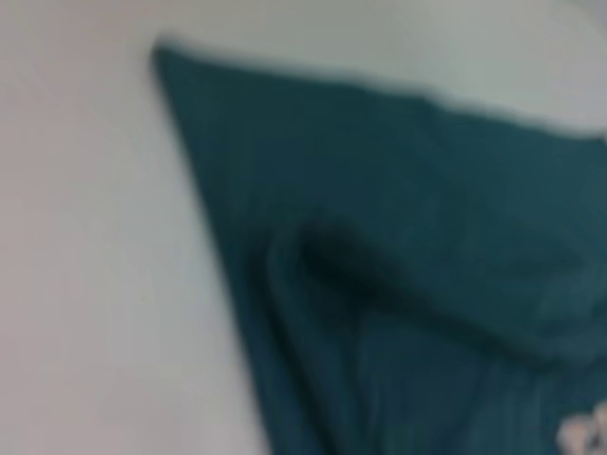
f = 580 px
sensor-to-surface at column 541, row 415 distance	33.0cm
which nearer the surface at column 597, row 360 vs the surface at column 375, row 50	the surface at column 597, row 360
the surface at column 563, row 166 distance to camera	55.1cm
